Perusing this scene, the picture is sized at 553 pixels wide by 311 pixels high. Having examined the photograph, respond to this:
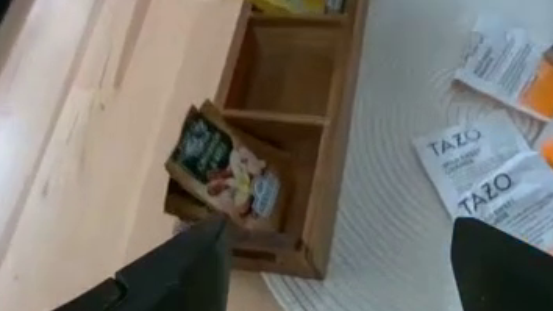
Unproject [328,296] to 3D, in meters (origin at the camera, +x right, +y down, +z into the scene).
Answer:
(0.031, 0.081, 0.292)

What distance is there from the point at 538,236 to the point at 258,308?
164 mm

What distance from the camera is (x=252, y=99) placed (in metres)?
0.35

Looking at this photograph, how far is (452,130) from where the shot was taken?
318 millimetres

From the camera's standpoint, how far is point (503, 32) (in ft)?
1.11

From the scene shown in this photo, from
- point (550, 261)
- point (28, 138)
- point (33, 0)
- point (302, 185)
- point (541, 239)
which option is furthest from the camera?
point (33, 0)

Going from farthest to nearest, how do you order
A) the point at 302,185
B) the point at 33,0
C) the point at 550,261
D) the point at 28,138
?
1. the point at 33,0
2. the point at 28,138
3. the point at 302,185
4. the point at 550,261

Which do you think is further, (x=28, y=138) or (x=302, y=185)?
(x=28, y=138)

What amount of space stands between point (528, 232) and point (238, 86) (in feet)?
0.65

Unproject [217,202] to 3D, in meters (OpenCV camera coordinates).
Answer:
(-0.031, 0.025, 0.272)

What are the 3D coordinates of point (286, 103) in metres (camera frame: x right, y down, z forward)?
(0.007, -0.035, 0.348)

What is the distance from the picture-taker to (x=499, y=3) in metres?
0.36

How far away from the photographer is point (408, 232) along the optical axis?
0.30 m

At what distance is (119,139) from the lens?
1.238ft

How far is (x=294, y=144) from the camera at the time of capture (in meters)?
0.32

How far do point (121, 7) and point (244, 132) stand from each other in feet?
0.66

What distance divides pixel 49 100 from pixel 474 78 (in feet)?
1.05

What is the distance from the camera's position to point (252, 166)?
0.30 metres

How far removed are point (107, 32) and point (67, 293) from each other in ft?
0.71

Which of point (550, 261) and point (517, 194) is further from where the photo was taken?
point (517, 194)

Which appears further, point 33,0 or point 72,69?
point 33,0

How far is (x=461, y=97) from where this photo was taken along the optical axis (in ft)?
1.08

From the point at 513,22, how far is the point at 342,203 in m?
0.18
